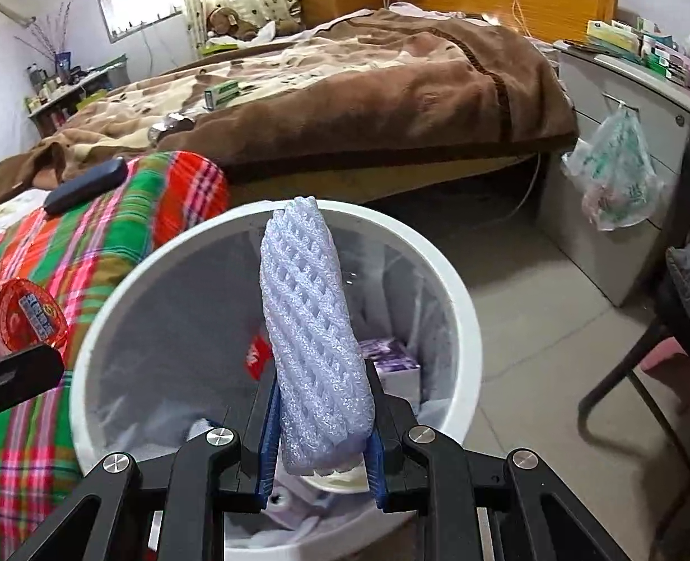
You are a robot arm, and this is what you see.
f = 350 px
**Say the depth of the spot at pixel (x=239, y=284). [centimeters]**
26.3 centimeters

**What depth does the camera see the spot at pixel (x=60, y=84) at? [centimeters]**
154.6 centimeters

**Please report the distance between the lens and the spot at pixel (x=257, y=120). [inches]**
22.4 inches

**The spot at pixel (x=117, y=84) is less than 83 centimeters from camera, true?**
No

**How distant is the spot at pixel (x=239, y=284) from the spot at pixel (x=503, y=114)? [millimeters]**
684 millimeters

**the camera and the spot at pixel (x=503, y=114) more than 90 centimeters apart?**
No

